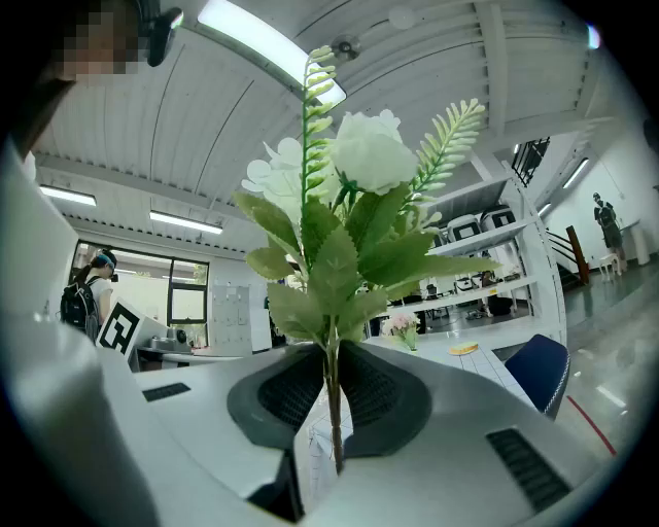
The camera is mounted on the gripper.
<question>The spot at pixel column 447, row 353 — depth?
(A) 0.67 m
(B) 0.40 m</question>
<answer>(A)</answer>
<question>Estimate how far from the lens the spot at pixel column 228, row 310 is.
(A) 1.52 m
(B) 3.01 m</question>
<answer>(B)</answer>
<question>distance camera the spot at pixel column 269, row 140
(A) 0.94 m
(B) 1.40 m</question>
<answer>(B)</answer>
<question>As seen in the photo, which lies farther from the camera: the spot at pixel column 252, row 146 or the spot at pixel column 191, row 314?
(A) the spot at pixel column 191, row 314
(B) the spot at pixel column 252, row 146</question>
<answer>(A)</answer>
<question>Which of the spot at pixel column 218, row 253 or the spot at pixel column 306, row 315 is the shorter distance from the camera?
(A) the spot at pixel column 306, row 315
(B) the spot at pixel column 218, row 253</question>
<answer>(A)</answer>
